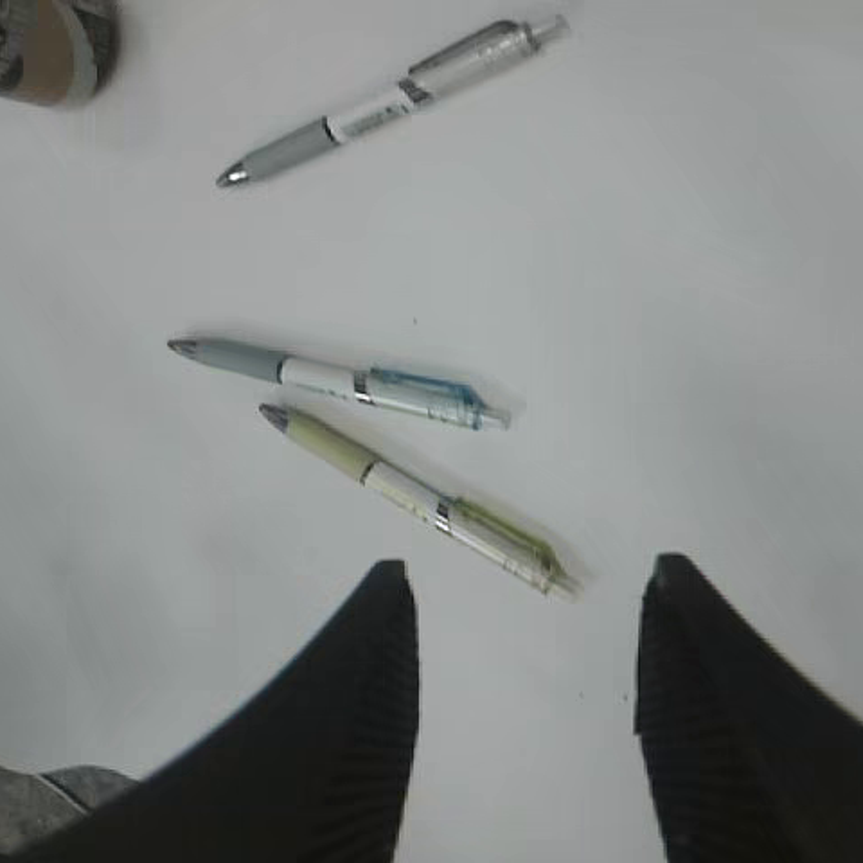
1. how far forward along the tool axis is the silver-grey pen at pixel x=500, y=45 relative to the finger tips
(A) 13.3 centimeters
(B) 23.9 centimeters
B
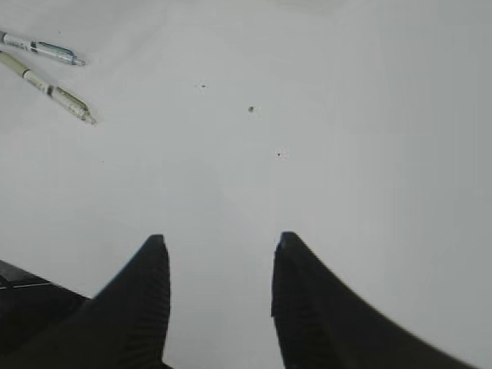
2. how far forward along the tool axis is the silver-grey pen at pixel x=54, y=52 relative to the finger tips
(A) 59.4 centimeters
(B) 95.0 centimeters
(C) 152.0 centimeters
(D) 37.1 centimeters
D
